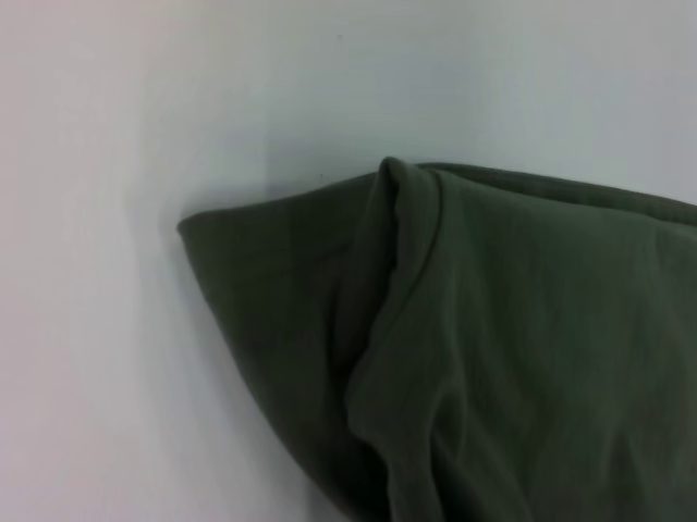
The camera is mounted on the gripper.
<question>10 centimetres: is the point at x=131, y=240 farther than that from the camera?</question>
<answer>Yes</answer>
<question>8 centimetres: is the point at x=218, y=22 farther than that from the camera?</question>
<answer>Yes</answer>
<question>37 centimetres: is the point at x=45, y=108 farther than that from the camera?</question>
<answer>No</answer>
<question>13 centimetres: is the point at x=388, y=114 farther than that from the camera?</question>
<answer>Yes</answer>
